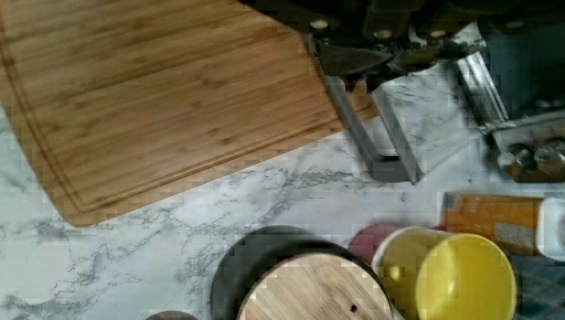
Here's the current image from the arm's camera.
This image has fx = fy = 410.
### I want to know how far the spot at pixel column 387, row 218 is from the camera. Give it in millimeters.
About 541 mm

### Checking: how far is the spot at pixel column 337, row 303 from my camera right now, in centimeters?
About 35.4 cm

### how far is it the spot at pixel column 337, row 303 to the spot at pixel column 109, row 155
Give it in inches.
About 11.2 in

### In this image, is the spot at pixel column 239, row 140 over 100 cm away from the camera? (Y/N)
N

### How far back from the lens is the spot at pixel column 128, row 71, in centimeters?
About 45.6 cm

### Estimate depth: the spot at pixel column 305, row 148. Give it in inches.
About 20.4 in

